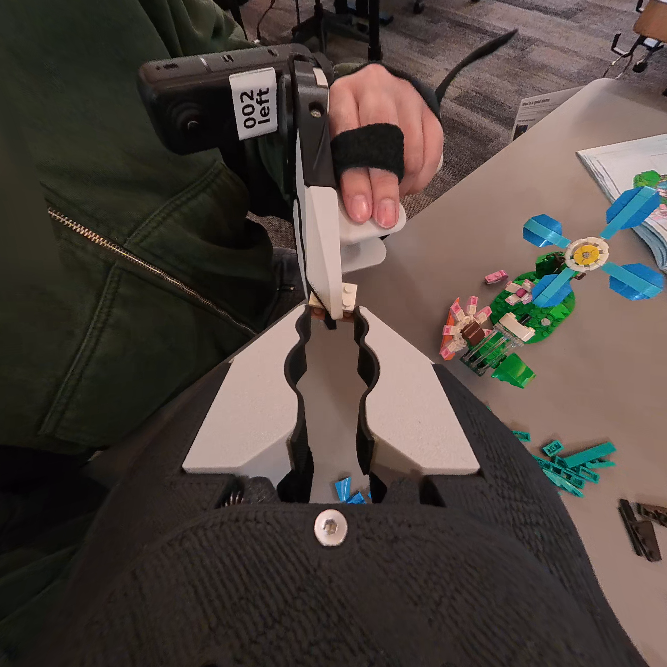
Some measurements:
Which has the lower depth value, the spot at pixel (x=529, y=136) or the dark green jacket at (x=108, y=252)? The dark green jacket at (x=108, y=252)
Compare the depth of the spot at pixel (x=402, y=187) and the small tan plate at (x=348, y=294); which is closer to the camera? The small tan plate at (x=348, y=294)
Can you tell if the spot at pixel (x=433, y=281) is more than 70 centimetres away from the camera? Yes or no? No
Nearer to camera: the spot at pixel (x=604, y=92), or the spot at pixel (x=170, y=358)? The spot at pixel (x=170, y=358)
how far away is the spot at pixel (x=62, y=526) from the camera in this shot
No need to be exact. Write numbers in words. Twenty-eight centimetres
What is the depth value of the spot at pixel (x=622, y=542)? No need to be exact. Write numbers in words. Twenty-two centimetres
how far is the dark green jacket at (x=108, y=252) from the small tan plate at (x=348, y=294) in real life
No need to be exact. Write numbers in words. Twenty centimetres
